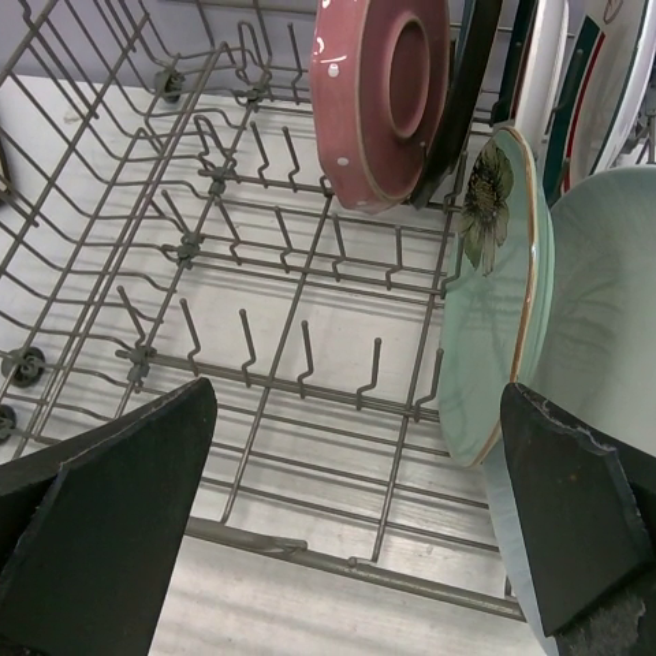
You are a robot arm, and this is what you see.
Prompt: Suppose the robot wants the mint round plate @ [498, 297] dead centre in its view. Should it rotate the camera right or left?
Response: right

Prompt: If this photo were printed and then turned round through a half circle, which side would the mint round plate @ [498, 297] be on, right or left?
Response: left

